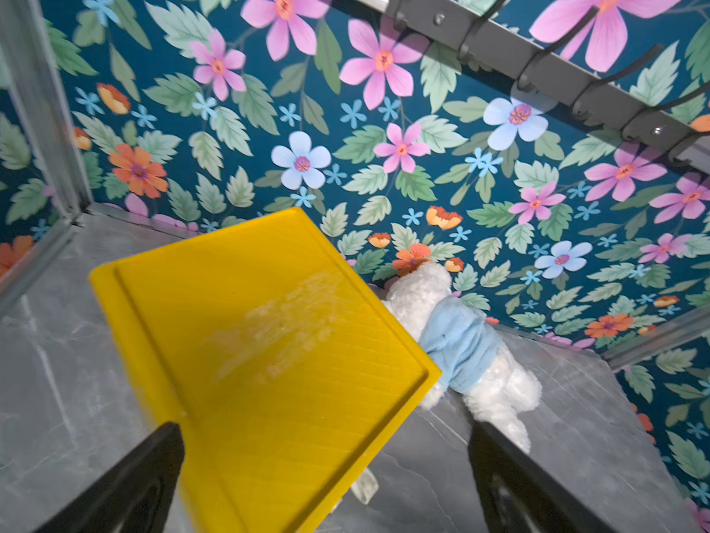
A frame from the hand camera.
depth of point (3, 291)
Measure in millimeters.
Roughly 352mm from the viewpoint.
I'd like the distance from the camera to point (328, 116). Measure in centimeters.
That's 40cm.
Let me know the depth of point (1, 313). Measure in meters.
I'd estimate 0.33m.
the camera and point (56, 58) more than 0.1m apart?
yes
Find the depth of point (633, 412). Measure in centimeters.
Around 69cm.
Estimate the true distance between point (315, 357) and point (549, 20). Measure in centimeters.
Close to 40cm.
